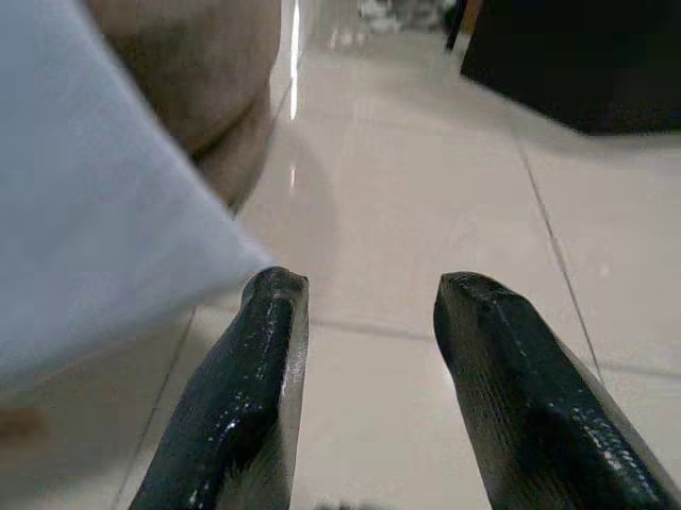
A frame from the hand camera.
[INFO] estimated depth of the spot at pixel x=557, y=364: 6 cm.
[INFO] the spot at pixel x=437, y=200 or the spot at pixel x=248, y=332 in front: The spot at pixel x=248, y=332.
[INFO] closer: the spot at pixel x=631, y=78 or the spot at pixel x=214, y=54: The spot at pixel x=214, y=54.
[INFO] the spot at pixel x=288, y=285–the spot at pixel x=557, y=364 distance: 5 cm.
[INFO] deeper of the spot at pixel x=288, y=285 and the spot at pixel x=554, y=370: The spot at pixel x=288, y=285.
